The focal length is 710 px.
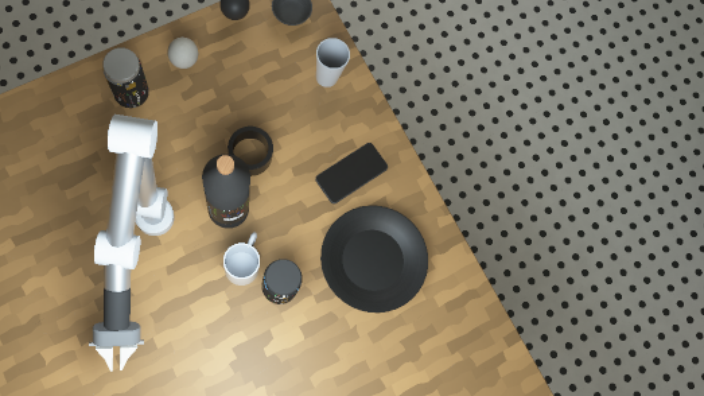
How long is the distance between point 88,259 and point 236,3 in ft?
2.096

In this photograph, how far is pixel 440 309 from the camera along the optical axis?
1527mm

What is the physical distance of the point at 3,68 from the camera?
2.308 metres

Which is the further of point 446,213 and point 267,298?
point 446,213

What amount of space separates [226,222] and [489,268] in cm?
118.3

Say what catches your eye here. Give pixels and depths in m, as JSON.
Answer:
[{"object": "bowl", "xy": [291, 7], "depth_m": 1.655}, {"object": "cup", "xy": [333, 58], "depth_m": 1.595}, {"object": "ball", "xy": [182, 53], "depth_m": 1.523}]

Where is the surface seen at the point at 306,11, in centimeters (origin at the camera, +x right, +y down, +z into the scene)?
(-10.6, -42.5, 165.0)

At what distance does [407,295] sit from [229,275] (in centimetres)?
37.8

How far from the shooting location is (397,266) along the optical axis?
60.35 inches

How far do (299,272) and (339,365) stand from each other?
0.239 meters

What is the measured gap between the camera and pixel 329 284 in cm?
147.9

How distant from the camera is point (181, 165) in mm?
1523

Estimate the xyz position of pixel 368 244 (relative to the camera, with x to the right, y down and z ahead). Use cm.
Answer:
(3.4, 10.1, 153.5)

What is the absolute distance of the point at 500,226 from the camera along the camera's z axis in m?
2.425

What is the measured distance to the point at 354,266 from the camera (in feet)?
4.982

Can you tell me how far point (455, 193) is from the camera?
243.2 centimetres
